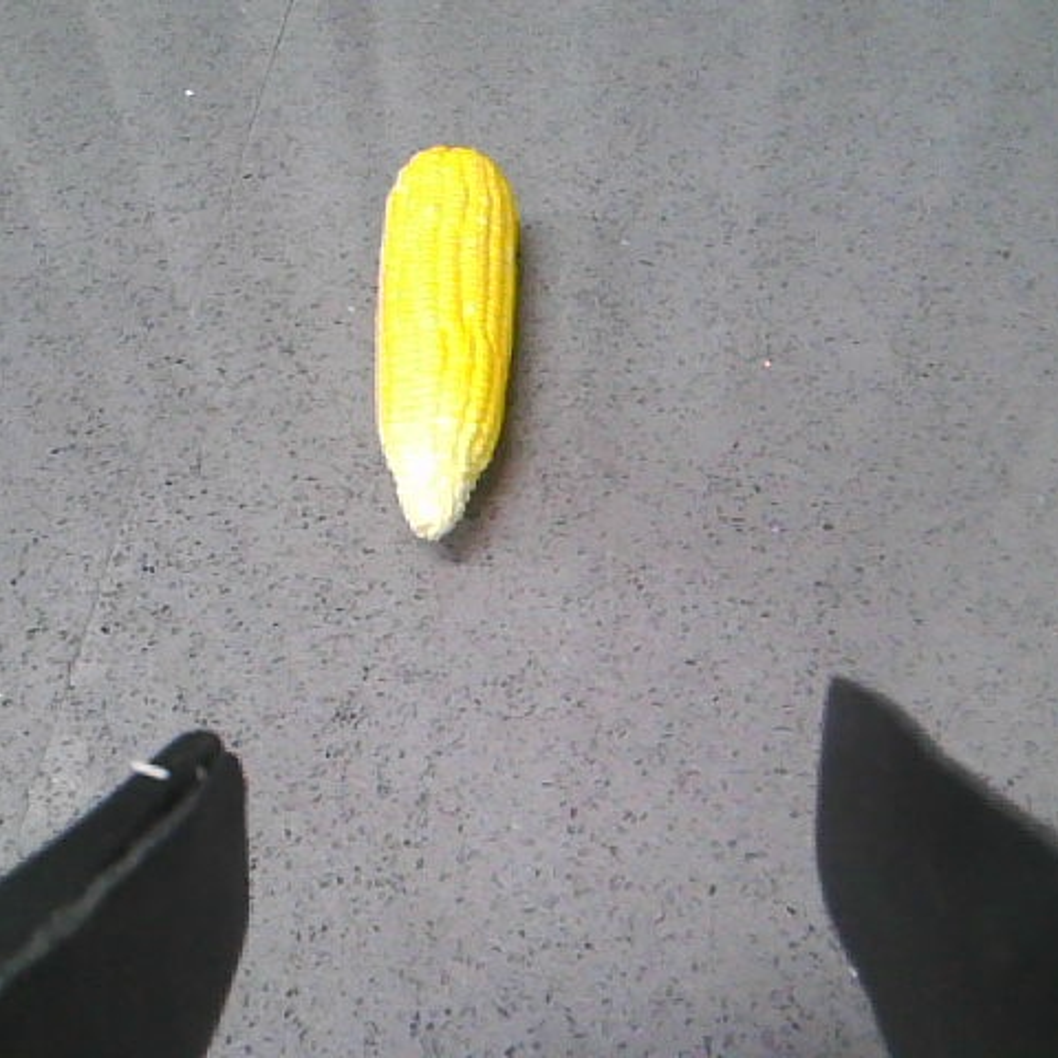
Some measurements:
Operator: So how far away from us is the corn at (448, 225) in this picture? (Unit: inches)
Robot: about 15.5 in
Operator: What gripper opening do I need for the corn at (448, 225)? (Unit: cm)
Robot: about 4.5 cm
